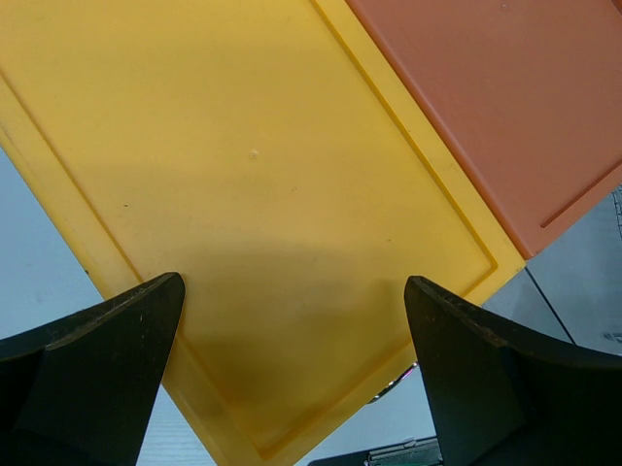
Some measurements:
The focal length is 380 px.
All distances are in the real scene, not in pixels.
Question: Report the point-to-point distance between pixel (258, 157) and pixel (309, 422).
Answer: 0.112 m.

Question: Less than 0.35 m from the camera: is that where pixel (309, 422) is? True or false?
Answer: True.

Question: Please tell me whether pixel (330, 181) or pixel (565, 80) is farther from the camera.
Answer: Pixel (565, 80).

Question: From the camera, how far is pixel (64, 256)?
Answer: 0.358 m.

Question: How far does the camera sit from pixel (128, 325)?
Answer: 0.106 m.

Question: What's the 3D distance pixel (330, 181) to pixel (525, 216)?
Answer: 0.099 m.

